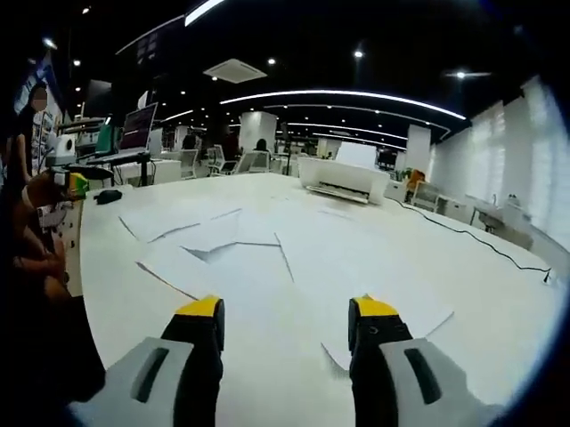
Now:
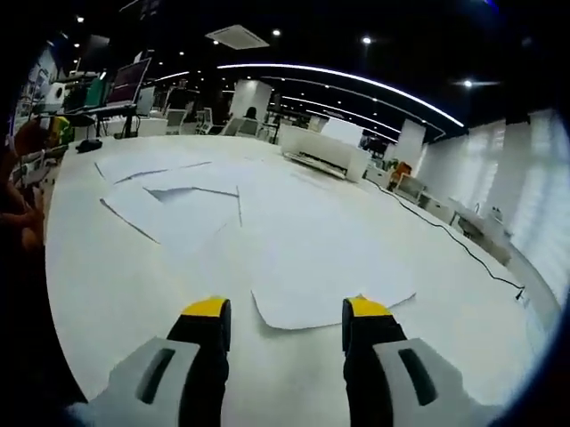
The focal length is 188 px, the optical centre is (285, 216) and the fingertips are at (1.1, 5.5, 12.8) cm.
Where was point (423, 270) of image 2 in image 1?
[456, 286]
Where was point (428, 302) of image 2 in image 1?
[465, 317]
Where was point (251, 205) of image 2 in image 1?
[293, 253]
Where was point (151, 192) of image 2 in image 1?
[191, 251]
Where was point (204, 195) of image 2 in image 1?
[247, 249]
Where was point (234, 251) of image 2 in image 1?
[294, 306]
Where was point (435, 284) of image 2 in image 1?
[467, 297]
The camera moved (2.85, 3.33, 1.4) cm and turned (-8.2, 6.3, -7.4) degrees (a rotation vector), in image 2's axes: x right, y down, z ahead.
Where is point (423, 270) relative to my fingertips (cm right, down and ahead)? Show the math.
Same point in image 1: (456, 286)
Lens distortion: too large to triangulate
Depth ≈ 24.3 cm
Right of the camera ≈ 23.2 cm
Down from the camera ≈ 9.2 cm
Offset = (right, down, depth) − fingertips = (23.2, 9.2, 24.3) − (1.1, 5.5, 12.8) = (22.1, 3.7, 11.5) cm
Between the fingers? no
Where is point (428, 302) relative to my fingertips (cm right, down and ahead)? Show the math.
Same point in image 1: (465, 317)
Lens distortion: too large to triangulate
Depth ≈ 17.3 cm
Right of the camera ≈ 18.9 cm
Down from the camera ≈ 11.4 cm
Offset = (right, down, depth) − fingertips = (18.9, 11.4, 17.3) − (1.1, 5.5, 12.8) = (17.8, 5.9, 4.5) cm
Between the fingers? no
